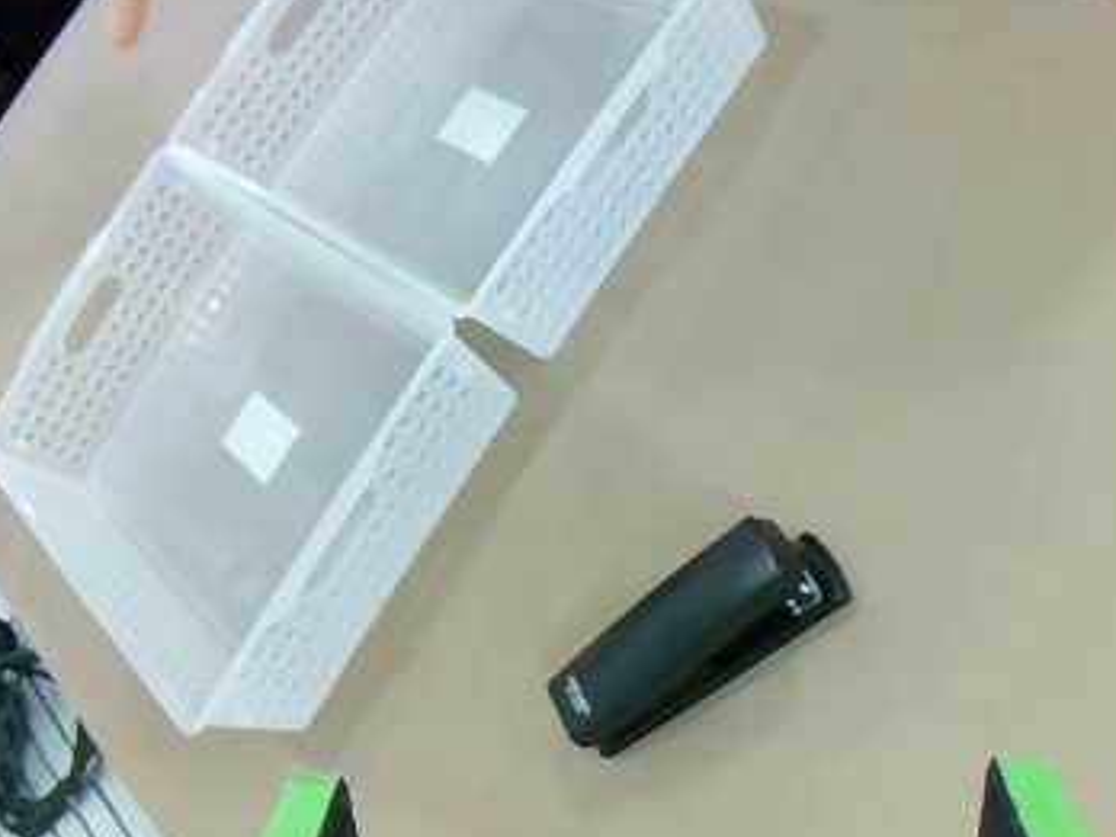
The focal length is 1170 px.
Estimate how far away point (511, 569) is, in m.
0.51
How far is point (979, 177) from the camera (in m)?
0.48
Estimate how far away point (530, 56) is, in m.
0.61
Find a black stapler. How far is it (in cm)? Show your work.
Location: (755, 588)
Edge pixels: (562, 717), (820, 545)
Apparent size = sqrt((820 - 562)^2 + (717 - 545)^2) = 310 px
Actual size: about 11.9 cm
Depth = focal length * actual size / apparent size = 1170 * 11.9 / 310 = 44.9 cm
